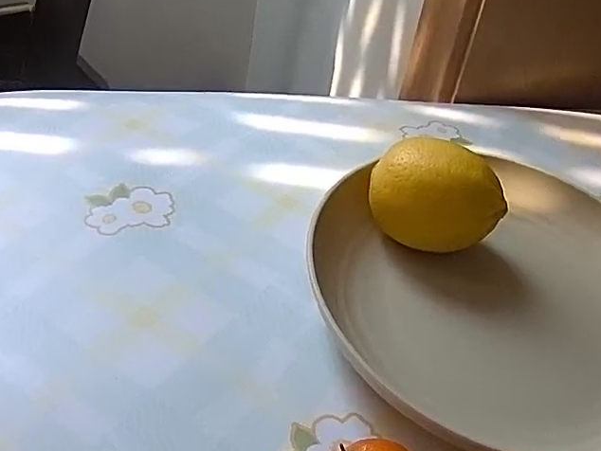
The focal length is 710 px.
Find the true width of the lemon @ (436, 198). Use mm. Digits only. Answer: 63
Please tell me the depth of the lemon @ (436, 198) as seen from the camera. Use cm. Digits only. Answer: 31.2
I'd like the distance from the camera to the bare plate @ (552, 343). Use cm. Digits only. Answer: 31.7
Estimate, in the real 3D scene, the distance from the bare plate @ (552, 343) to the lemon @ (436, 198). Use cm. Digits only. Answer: 8.7
